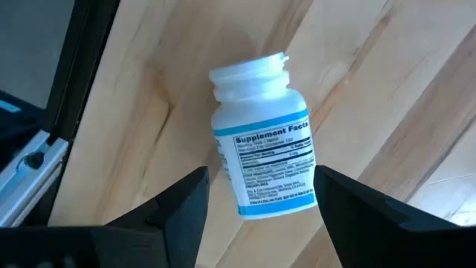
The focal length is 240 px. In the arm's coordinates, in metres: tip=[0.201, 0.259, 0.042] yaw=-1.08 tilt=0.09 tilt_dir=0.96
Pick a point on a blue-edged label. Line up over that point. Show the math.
Blue-edged label: at (259, 141)
Spot straight below the gripper: (264, 164)
Offset right in the picture ≈ -0.003 m
Offset up in the picture ≈ 0.012 m
Picture right, in the arm's axes = (cos(yaw), sin(yaw)) = (cos(-1.08), sin(-1.08)) = (0.471, -0.882)
Picture up, in the arm's axes = (-sin(yaw), cos(yaw)) = (0.882, 0.471)
Move = offset right * picture right + offset up * picture up = -0.003 * (0.471, -0.882) + 0.012 * (0.882, 0.471) = (0.009, 0.008) m
Target = tip + move = (0.201, 0.259) + (0.009, 0.008) = (0.210, 0.267) m
Distance to move = sqrt(0.009^2 + 0.008^2) = 0.012 m
Already lined up (within 0.02 m)? 0.012 < 0.02, so yes
